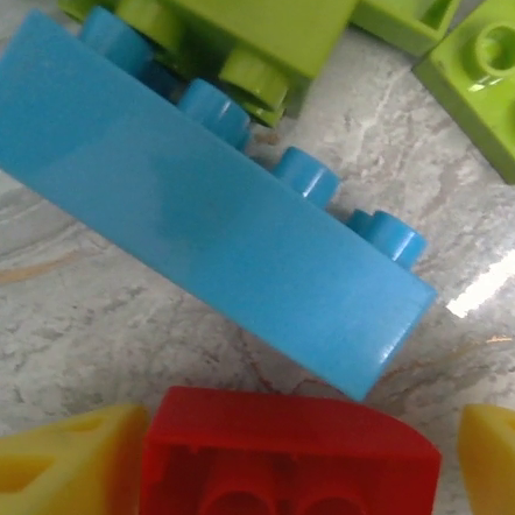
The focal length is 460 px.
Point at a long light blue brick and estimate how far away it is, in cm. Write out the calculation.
Pixel: (199, 211)
Opposite edges: (156, 270), (235, 149)
Apparent span = sqrt((235 - 156)^2 + (270 - 149)^2) = 145 px
Actual span: about 1.9 cm
Distance from the camera = focal length * actual span / apparent span = 460 * 1.9 / 145 = 6.0 cm
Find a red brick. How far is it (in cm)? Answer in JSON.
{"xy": [291, 468], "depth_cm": 7.8}
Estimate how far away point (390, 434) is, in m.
0.08
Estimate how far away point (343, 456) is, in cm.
7.6
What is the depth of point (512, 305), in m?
0.10
